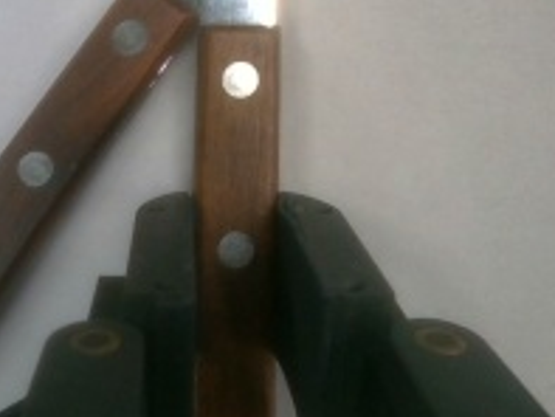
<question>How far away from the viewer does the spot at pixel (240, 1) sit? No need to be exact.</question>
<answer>about 0.09 m</answer>
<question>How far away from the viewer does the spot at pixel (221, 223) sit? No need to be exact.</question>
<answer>about 0.09 m</answer>
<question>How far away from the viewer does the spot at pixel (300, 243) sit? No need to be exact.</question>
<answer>about 0.08 m</answer>
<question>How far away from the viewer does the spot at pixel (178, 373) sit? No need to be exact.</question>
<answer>about 0.07 m</answer>
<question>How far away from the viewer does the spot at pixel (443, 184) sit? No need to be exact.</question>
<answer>about 0.12 m</answer>
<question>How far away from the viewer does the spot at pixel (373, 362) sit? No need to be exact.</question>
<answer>about 0.07 m</answer>
